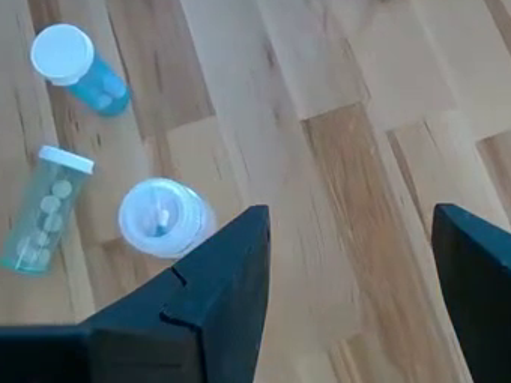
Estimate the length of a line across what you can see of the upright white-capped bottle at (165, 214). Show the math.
Physical span ≈ 3.4 cm
Opposite edges: (129, 242), (196, 192)
Span in the image = √((196 - 129)² + (242 - 192)²) = 84 px
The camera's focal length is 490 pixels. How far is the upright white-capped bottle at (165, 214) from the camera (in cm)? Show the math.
Distance = focal length · physical span / span in the image = 490 · 3.4 / 84 = 19.8 cm
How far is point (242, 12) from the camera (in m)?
0.296
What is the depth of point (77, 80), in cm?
22.3
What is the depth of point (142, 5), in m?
0.295
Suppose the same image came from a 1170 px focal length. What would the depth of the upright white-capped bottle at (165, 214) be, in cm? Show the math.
Distance = focal length · physical span / span in the image = 1170 · 3.4 / 84 = 47.4 cm
